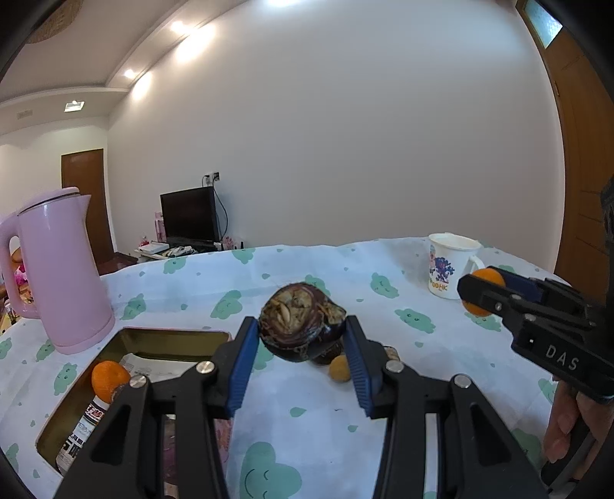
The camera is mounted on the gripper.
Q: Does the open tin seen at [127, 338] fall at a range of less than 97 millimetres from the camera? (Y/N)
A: N
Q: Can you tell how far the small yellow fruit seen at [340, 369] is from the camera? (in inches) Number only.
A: 8.0
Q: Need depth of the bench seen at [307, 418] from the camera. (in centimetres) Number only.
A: 16.6
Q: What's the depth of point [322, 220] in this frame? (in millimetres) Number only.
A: 1432
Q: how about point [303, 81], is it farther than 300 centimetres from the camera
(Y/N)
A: N
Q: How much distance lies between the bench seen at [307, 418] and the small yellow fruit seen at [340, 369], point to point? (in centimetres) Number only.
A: 5.8
